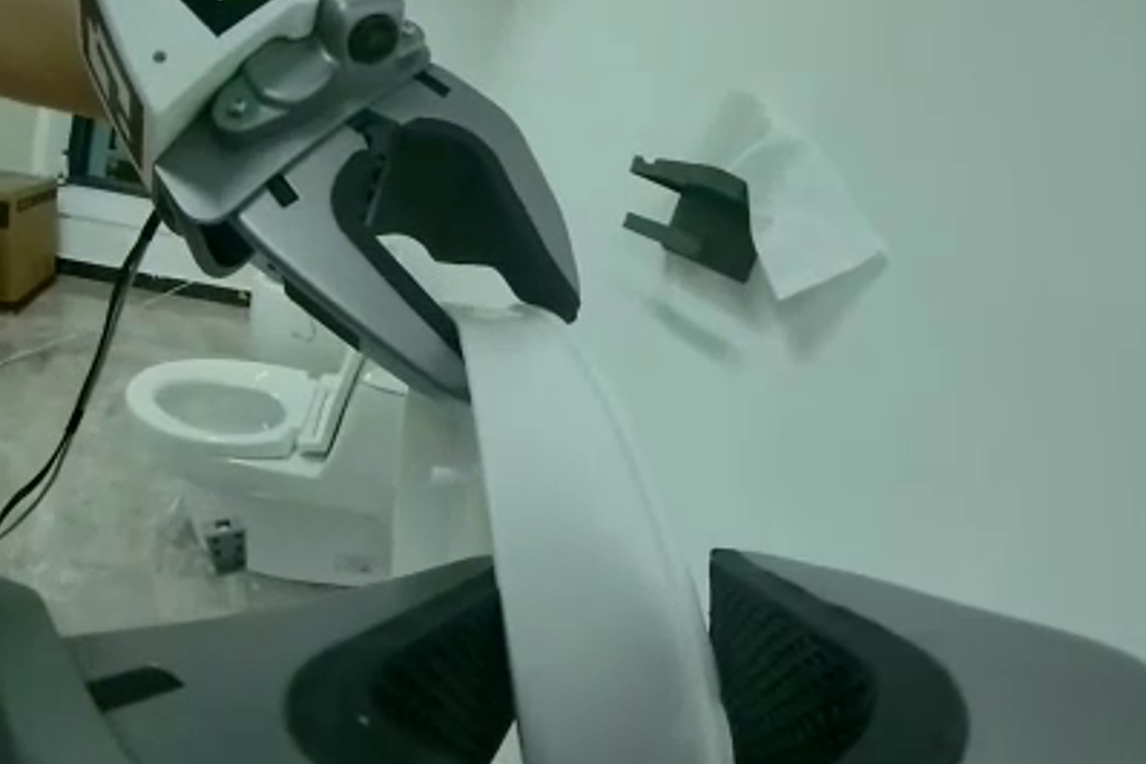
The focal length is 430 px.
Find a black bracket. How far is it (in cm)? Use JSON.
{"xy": [696, 213], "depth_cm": 51.7}
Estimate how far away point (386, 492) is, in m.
0.809
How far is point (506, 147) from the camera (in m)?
0.158
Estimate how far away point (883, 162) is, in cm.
33.9
